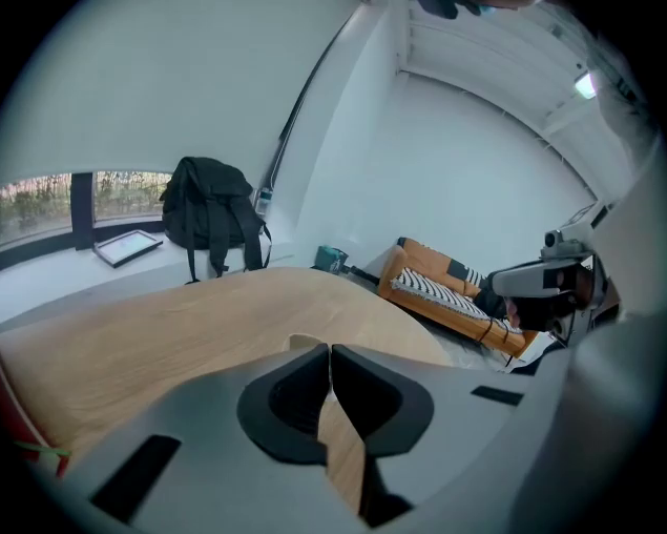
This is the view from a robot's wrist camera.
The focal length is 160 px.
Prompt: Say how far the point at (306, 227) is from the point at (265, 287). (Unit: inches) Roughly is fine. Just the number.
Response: 31

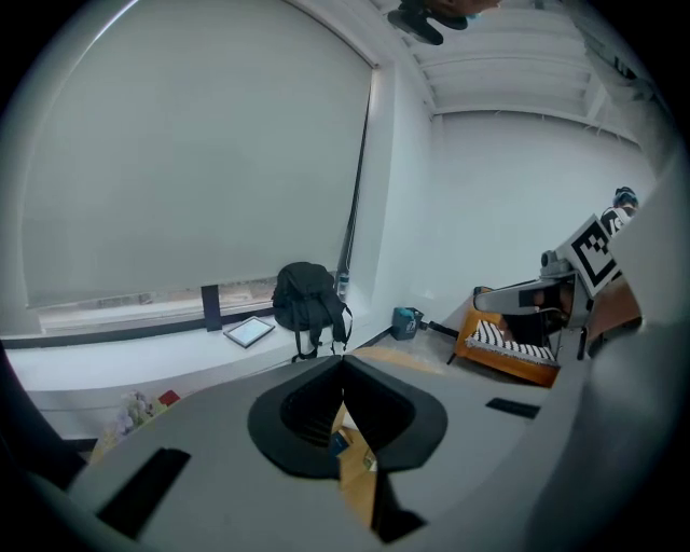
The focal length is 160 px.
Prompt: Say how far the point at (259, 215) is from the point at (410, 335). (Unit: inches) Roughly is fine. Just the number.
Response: 63

